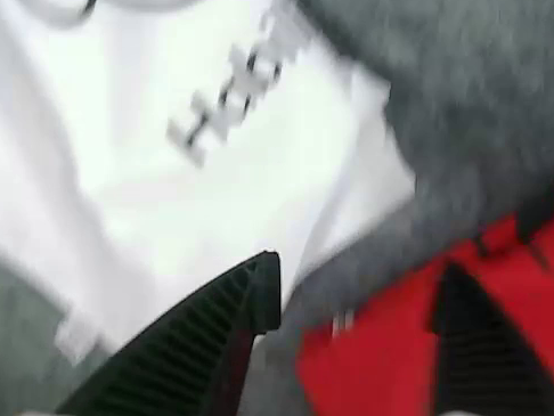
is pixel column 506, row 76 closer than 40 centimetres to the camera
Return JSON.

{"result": true}

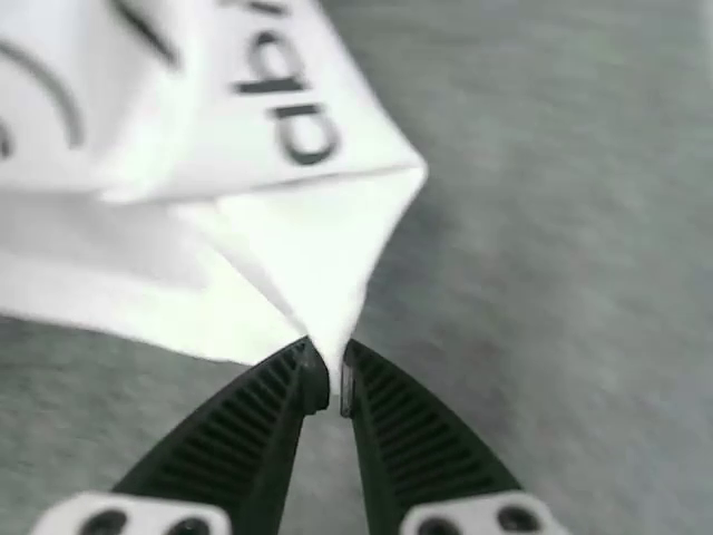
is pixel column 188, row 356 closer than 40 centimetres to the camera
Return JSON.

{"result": true}

